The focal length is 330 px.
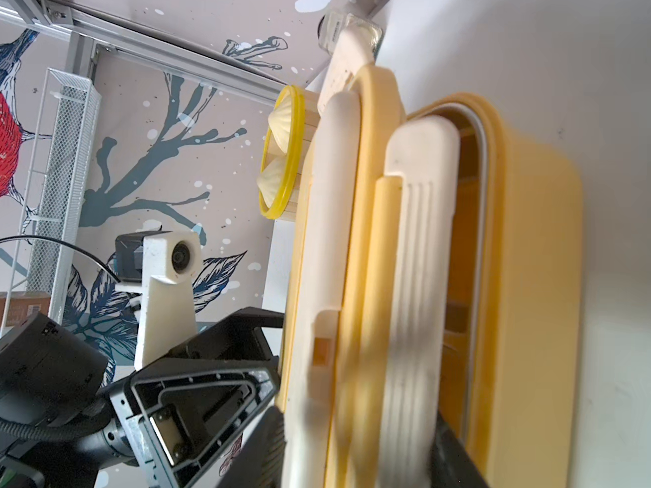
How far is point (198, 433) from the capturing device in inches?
7.88

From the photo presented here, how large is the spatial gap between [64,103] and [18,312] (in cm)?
30.8

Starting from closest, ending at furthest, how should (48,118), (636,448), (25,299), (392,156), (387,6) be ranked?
(392,156) < (636,448) < (387,6) < (25,299) < (48,118)

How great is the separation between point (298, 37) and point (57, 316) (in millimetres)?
572

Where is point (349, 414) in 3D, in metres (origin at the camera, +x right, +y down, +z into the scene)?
(0.007, 0.045, 0.096)

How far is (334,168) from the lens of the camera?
108 mm

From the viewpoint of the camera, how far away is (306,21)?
48.4cm

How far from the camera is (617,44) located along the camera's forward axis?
134 millimetres

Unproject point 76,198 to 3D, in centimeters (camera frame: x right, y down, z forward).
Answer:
(-40.8, -7.2, 57.8)

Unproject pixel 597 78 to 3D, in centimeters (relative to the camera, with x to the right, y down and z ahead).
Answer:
(12.3, -7.0, 14.1)

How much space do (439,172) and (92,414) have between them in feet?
0.951

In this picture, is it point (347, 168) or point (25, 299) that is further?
point (25, 299)

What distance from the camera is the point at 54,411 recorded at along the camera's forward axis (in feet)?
0.765

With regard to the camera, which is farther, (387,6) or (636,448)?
(387,6)

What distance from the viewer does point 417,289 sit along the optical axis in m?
0.083

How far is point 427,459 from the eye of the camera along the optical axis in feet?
0.248

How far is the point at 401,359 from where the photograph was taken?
0.084m

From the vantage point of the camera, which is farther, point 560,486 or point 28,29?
point 28,29

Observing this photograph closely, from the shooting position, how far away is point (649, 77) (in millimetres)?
122

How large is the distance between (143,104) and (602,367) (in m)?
0.736

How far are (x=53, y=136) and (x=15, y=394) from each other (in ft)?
1.592

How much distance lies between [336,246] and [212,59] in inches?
26.00

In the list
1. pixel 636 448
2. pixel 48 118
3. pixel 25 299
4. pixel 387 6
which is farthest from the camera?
pixel 48 118
